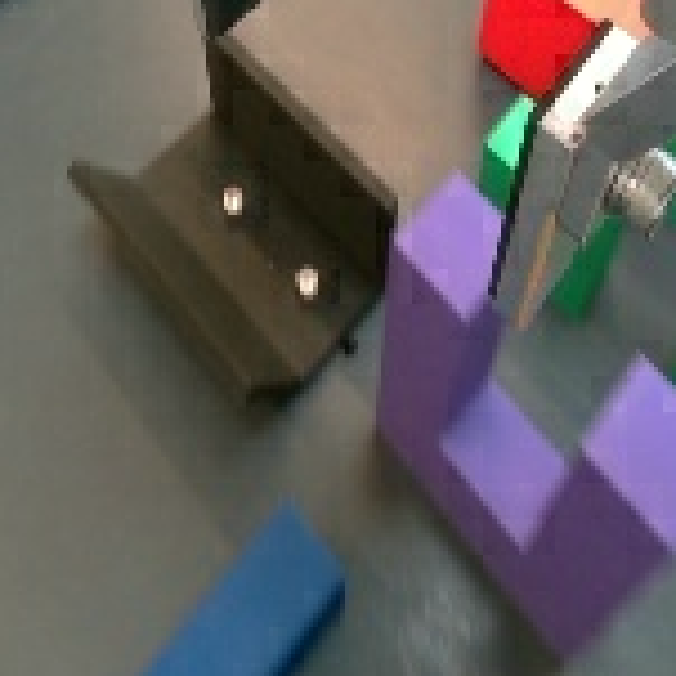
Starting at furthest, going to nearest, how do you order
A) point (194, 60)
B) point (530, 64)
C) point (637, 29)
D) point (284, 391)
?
1. point (194, 60)
2. point (530, 64)
3. point (637, 29)
4. point (284, 391)

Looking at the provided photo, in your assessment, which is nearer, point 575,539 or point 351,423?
point 575,539

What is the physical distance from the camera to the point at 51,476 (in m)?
0.287

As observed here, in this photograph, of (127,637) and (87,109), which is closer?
(127,637)

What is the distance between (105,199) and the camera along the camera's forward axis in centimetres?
29.6

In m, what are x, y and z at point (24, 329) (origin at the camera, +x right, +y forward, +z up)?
(-0.142, 0.313, 0.003)

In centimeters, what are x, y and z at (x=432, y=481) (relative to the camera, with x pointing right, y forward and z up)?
(3.7, 27.8, -4.2)

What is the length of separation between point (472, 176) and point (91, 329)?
0.625 ft

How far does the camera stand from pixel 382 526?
28.0 centimetres

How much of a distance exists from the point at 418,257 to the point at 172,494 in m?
0.135

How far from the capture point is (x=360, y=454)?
292 mm

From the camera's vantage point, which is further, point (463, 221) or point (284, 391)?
point (284, 391)

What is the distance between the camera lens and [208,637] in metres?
0.235

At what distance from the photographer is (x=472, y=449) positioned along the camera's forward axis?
10.06 inches

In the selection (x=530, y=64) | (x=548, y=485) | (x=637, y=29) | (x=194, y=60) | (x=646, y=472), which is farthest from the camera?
(x=194, y=60)

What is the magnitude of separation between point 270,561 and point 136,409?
0.294 feet

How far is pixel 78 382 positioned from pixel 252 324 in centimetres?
7.8

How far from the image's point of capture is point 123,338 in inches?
12.29

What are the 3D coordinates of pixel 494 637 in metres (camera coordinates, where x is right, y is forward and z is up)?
(0.058, 0.265, -0.083)

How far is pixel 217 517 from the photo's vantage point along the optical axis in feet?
0.923

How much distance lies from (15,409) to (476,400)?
0.633ft

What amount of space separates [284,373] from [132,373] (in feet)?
0.229

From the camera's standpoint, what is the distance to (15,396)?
0.301 m
